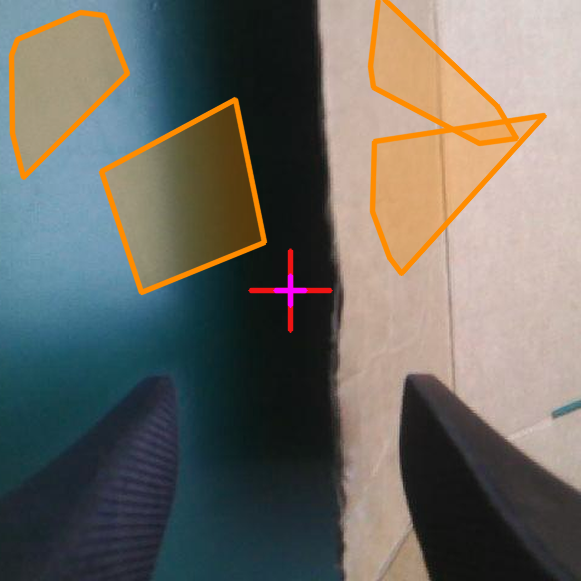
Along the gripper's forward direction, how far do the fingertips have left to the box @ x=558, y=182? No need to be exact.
Around 14 cm
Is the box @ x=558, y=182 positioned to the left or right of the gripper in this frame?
Right
